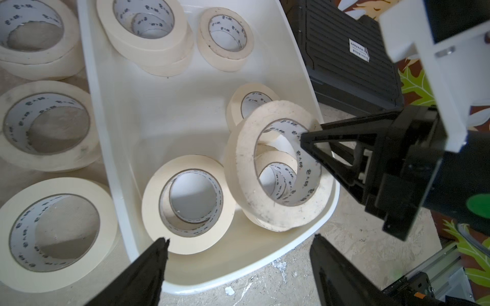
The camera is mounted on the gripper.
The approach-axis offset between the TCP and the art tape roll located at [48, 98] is 17.5 cm.
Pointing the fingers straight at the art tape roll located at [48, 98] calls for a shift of 26.3 cm to the left and 4.2 cm up.
